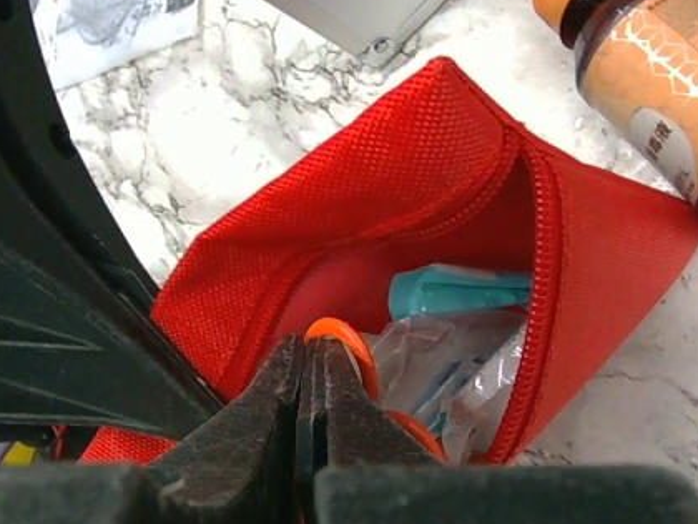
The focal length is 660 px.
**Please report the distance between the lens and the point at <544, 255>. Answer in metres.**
0.126m

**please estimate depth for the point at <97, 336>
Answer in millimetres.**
150mm

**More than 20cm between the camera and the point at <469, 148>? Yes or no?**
no

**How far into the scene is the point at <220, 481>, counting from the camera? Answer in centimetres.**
7.2cm

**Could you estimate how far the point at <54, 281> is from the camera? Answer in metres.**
0.143m

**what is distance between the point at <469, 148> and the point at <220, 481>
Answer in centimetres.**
8.3cm

